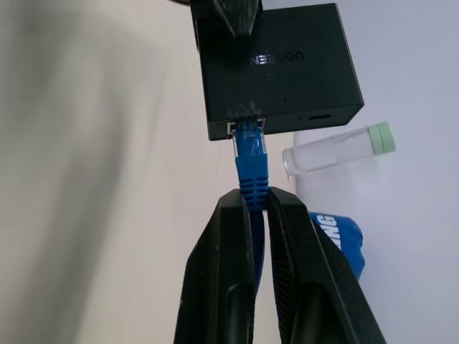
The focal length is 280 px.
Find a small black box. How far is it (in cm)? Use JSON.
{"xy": [287, 75], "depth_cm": 10.8}
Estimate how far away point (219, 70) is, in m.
0.106
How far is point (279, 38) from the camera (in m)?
0.111
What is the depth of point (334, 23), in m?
0.116
